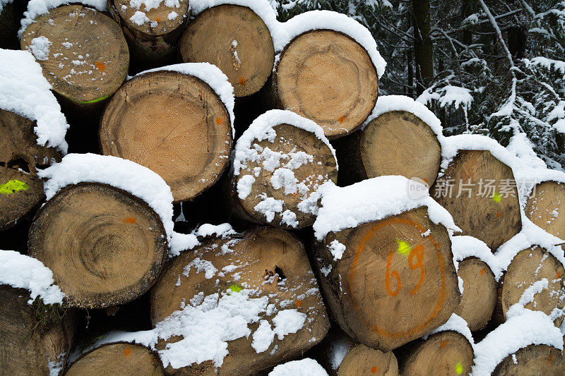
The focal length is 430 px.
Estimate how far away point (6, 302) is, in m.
1.080
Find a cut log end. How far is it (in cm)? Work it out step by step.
Location: (390, 279)
Opposite edges: (335, 316), (450, 241)
Size in pixels = sqrt((450 - 335)^2 + (316 - 241)^2) = 137 px
Physical size ≈ 41.0 cm
Distance = focal length * physical size / size in pixels = 430 * 41.0 / 137 = 128.7 cm
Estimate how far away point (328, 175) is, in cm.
135.7
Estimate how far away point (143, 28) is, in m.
1.278
